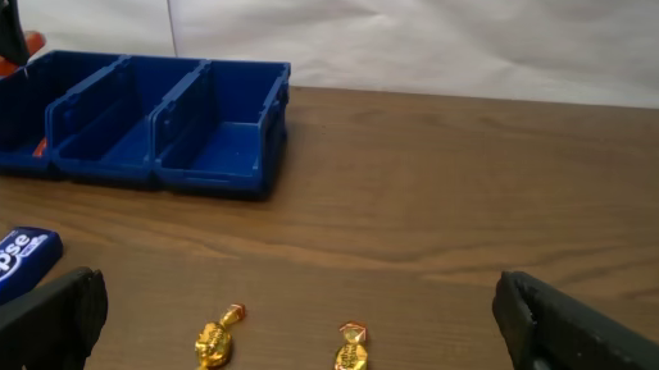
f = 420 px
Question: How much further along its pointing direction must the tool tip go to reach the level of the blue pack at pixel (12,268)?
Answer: approximately 135 millimeters

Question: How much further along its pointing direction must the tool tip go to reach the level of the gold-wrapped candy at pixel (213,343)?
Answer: approximately 93 millimeters

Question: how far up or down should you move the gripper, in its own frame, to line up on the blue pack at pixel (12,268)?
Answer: down 139 millimeters

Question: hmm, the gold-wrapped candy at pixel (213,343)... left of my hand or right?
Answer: left

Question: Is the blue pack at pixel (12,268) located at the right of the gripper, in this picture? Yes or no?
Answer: no

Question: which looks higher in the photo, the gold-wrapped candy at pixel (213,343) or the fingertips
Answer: the fingertips

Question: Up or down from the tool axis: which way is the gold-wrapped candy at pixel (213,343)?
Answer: down

